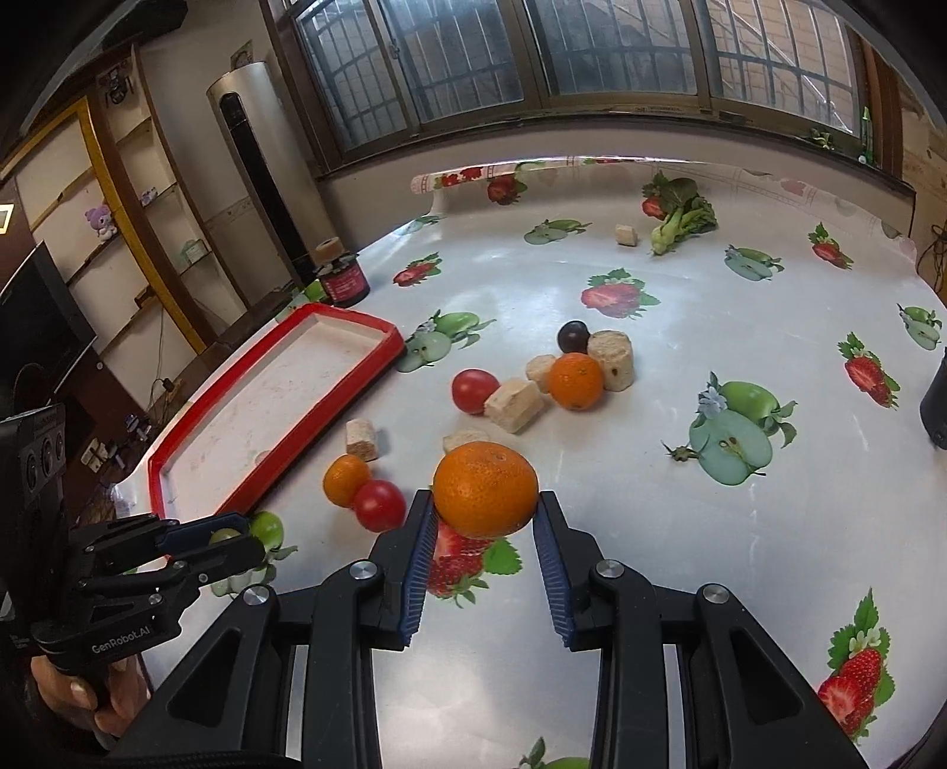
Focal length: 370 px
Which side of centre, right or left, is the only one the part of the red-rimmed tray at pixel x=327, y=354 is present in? left
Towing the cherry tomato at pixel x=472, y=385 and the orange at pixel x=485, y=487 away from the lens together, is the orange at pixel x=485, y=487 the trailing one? yes
